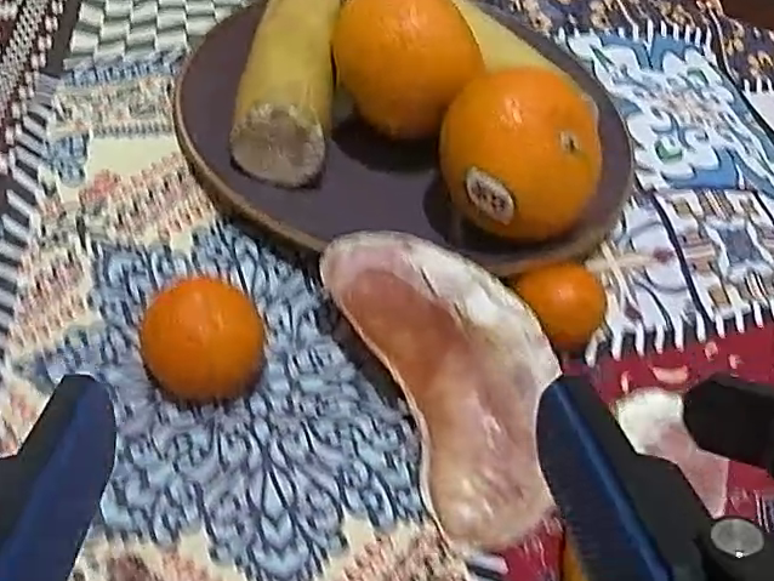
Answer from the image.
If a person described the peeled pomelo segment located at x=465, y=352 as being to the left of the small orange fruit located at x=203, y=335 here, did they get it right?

no

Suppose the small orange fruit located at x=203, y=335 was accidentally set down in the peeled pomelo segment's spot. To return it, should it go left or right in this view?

left

